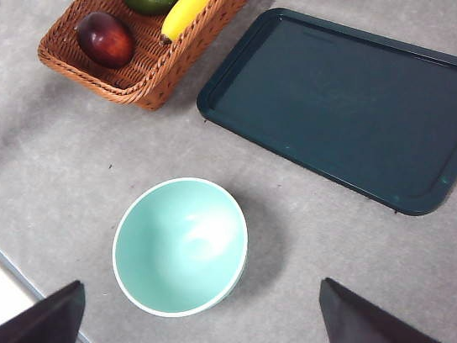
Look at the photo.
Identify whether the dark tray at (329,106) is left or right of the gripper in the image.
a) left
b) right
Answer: b) right
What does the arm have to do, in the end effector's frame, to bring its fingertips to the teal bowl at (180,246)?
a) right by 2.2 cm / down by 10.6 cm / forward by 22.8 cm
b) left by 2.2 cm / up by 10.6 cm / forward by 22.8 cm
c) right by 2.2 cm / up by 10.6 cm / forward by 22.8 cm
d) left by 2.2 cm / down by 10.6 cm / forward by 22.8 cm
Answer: d) left by 2.2 cm / down by 10.6 cm / forward by 22.8 cm
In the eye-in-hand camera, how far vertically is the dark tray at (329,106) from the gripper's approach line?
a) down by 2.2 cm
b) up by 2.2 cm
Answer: b) up by 2.2 cm
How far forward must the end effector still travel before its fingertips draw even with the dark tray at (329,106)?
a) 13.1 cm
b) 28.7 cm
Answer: b) 28.7 cm
